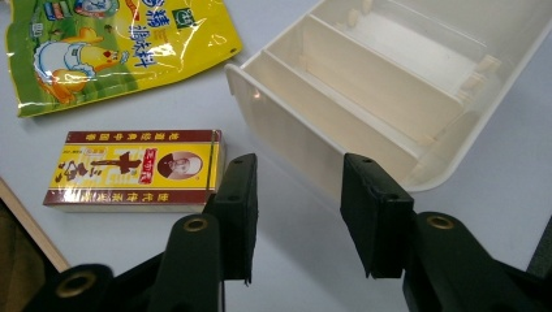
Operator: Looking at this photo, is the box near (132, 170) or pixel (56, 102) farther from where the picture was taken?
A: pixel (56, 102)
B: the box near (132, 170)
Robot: A
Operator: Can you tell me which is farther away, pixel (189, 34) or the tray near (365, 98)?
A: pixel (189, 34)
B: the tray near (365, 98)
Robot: A
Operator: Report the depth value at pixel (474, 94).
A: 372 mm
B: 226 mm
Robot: B
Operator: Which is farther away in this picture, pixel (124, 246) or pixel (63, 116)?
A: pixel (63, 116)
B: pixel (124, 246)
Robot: A
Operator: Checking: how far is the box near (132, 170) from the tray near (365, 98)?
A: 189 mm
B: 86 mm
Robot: A
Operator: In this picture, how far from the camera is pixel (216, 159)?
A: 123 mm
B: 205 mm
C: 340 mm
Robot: B
